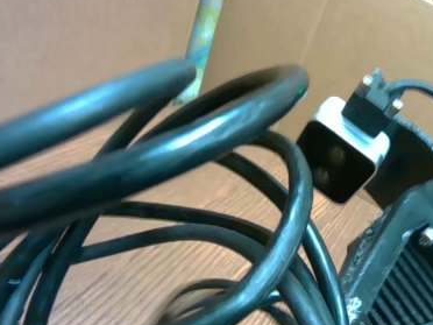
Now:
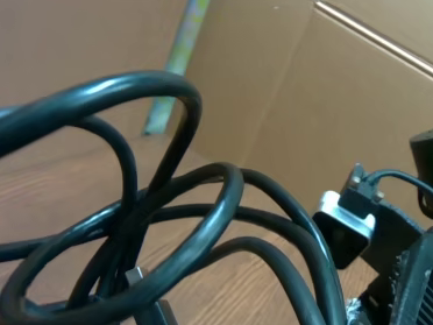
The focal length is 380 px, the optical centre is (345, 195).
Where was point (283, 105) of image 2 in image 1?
[315, 66]
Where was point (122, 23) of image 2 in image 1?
out of view
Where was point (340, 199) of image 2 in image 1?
moved
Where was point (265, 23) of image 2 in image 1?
out of view
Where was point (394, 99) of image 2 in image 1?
out of view
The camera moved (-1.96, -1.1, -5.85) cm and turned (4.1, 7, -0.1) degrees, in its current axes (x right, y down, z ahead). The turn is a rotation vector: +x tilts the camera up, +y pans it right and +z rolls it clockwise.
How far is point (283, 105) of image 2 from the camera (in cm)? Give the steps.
Same point in image 1: (315, 66)
Lens distortion: small
Without the rotation = (315, 66) rotated by (-4.1, -7, 0.1) degrees = (269, 94)
Parallax in x = 269 - 283 = -14 px
Pixels from centre = 269 - 345 = -76 px
Depth = (focal length · move right - pixels from centre · move ahead) / parallax = (380 · (-1.96) - (-76) · (-5.85)) / (-14) = (-744.8 - 444.6) / (-14) = -1189.4 / (-14) = 85.0 cm
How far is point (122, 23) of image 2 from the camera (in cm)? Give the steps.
Same point in image 1: out of view, so can't triangulate
Depth ≈ 64.3 cm
